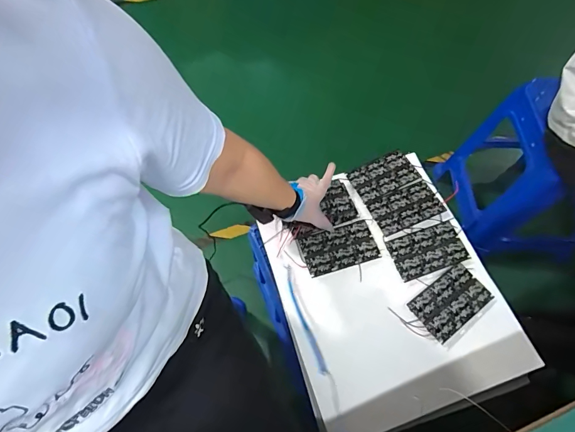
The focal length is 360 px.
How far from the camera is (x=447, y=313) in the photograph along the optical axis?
675 millimetres

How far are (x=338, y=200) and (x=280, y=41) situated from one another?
1515 millimetres

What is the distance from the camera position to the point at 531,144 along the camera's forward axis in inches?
33.26

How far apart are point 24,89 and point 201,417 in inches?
16.97

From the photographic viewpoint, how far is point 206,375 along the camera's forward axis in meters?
0.481

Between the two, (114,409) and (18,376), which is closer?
(18,376)

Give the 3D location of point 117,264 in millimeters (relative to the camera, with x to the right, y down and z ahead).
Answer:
(-122, 34, 255)

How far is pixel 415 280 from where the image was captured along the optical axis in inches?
28.05

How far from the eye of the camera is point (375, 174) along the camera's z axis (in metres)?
0.827

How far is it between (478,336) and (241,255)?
2.310 ft

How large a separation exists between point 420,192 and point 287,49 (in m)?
1.486

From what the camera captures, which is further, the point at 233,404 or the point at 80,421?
the point at 233,404

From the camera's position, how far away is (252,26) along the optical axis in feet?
6.169

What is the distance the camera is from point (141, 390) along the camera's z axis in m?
0.390

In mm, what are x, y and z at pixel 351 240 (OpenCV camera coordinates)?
(135, 51, 755)

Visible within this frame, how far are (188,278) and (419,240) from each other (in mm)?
495

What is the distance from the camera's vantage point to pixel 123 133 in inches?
8.51

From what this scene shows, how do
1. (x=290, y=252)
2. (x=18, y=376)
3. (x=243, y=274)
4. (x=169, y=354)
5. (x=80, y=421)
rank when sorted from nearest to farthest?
(x=18, y=376), (x=80, y=421), (x=169, y=354), (x=290, y=252), (x=243, y=274)

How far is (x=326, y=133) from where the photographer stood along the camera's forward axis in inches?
84.57

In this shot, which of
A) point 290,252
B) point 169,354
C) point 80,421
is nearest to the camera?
point 80,421

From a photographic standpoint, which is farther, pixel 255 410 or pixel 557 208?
pixel 557 208

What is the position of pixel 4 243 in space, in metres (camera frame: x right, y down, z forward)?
(-0.147, 0.014, 0.184)
